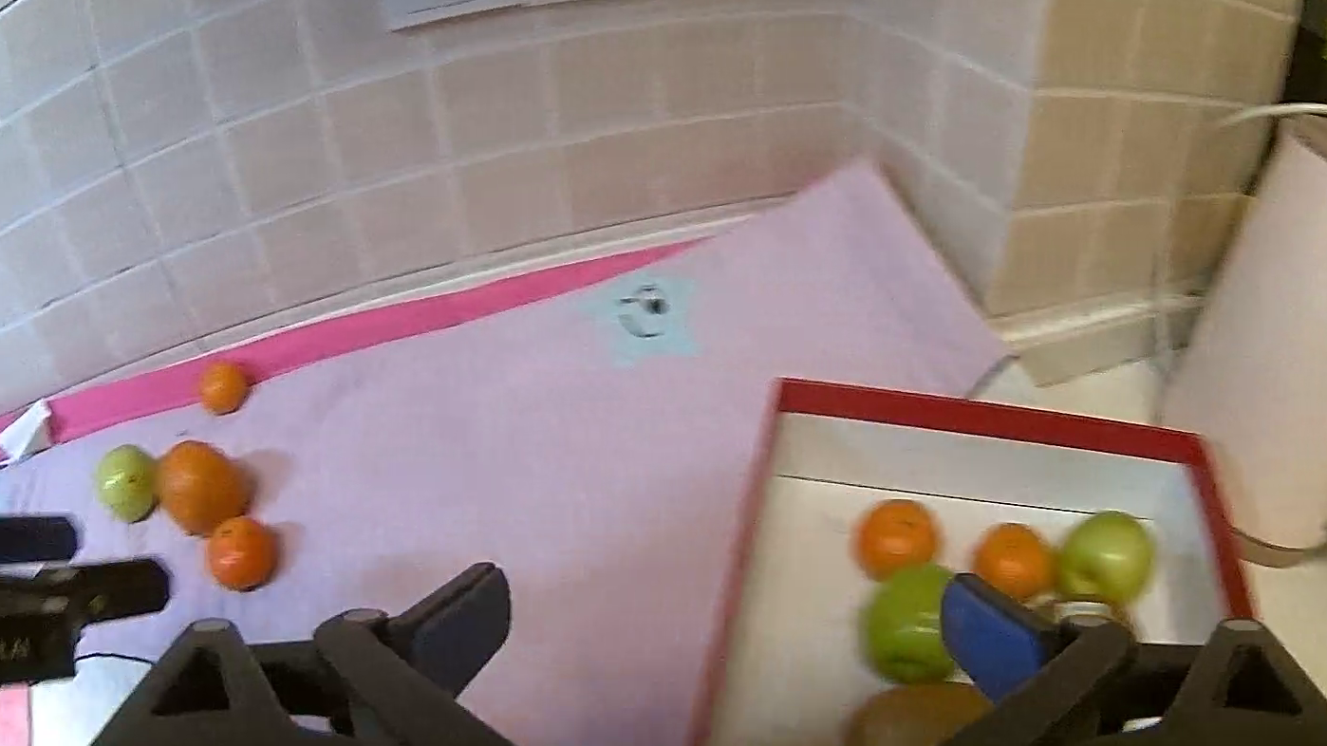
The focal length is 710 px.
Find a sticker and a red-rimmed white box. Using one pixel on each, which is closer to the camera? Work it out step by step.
Sticker: at (644, 310), depth ≈ 44.9 cm
Red-rimmed white box: at (786, 679), depth ≈ 28.7 cm
Depths: 28.7 < 44.9
Answer: red-rimmed white box
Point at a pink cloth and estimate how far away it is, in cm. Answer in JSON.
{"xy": [554, 443], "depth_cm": 38.6}
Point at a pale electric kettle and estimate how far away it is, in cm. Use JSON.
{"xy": [1298, 331], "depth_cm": 27.6}
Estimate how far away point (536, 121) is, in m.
0.429
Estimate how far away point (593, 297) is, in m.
0.461
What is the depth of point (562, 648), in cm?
29.7
